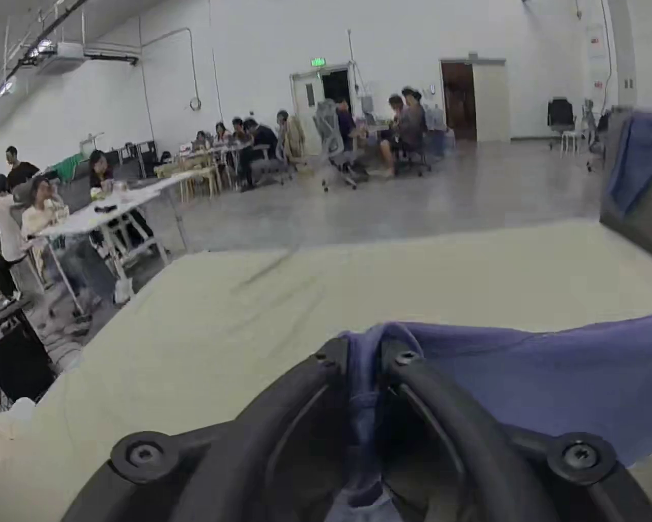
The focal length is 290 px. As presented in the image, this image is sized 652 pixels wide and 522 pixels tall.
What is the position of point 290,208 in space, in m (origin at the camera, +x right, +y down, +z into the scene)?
(-0.432, -0.626, 3.447)

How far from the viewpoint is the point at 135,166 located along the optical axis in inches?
85.85

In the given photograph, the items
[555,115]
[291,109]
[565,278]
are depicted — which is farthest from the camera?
[291,109]

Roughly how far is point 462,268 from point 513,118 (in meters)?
6.984

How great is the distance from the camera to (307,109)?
6.198 metres

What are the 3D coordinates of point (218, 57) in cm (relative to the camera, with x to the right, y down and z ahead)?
(-288.6, -491.3, 576.4)

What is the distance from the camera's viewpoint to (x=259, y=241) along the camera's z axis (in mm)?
2675

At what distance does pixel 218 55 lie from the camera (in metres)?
5.740

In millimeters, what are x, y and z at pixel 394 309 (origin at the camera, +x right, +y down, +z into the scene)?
(184, 136, 776)

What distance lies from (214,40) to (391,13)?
442.9 cm

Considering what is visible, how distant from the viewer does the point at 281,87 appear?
19.672 feet

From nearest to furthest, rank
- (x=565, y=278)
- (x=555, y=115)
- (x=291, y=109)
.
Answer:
(x=565, y=278)
(x=555, y=115)
(x=291, y=109)

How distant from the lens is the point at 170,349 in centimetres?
74.7

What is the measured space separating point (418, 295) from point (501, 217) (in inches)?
80.18

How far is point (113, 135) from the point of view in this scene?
23.569ft

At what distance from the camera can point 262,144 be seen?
434.8cm

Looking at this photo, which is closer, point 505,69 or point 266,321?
point 266,321

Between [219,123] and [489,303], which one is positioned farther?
[219,123]

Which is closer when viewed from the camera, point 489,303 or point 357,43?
point 489,303

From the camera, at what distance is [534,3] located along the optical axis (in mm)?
3740

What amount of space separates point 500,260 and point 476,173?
137.13 inches

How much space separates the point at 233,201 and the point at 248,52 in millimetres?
4381

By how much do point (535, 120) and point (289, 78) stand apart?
6.246 meters
